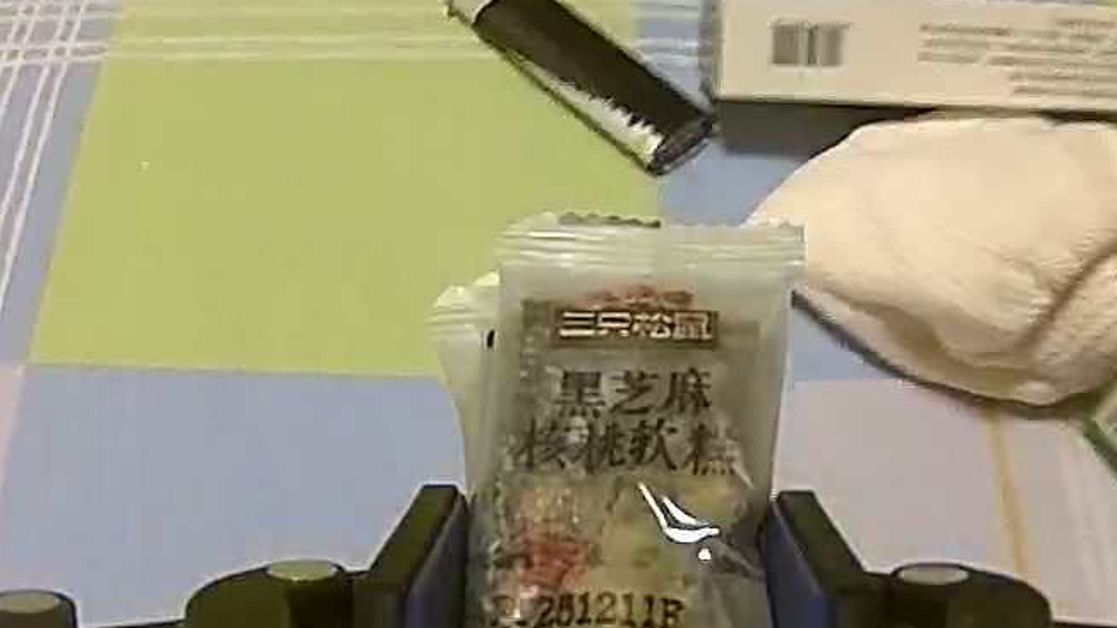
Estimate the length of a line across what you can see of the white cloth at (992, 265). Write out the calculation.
Physical size ~ 6.3 cm
Edge pixels: (981, 394), (1005, 117)
Size in the image = sqrt((1005 - 981)**2 + (394 - 117)**2) = 278 px
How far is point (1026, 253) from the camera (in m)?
0.25
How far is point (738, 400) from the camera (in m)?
0.15
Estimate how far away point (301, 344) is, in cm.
28.0
